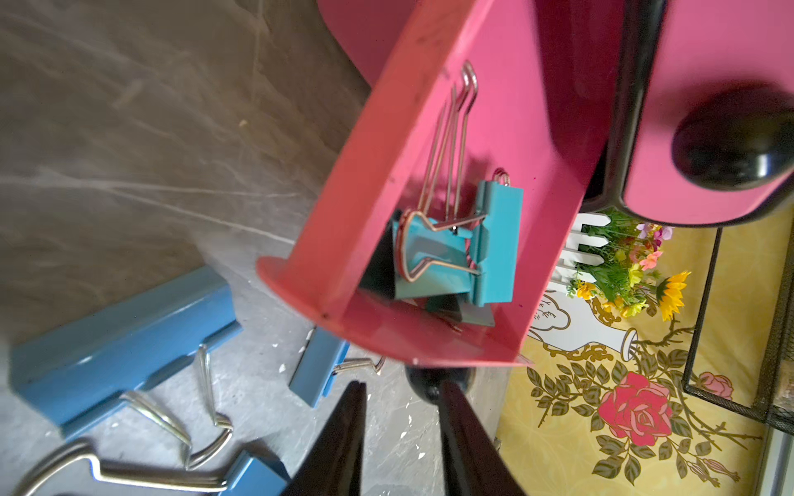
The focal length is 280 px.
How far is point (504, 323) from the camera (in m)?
0.184
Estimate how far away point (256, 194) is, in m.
0.122
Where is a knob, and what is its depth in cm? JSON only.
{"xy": [726, 140], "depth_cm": 9.1}
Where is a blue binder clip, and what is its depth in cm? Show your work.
Pixel: (120, 350)
Edges: (107, 307), (144, 390)
Apparent size = √((144 − 107)² + (390 − 307)²) = 91 px
Physical size ≈ 2.8 cm
Depth = focal length × physical size ÷ apparent size = 280 × 2.8 ÷ 91 = 8.6 cm
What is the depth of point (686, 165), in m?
0.101
